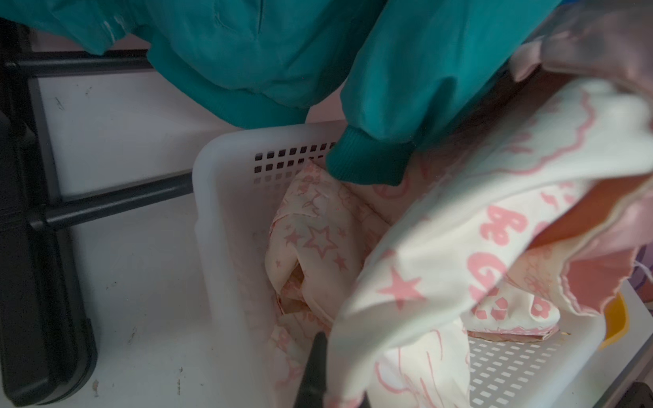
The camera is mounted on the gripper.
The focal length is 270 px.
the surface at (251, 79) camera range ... 176 mm
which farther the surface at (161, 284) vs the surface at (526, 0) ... the surface at (161, 284)
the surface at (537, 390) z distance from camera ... 205 mm
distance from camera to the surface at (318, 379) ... 72 mm
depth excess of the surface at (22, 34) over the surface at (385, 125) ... 146 mm
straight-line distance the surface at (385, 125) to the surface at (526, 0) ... 61 mm
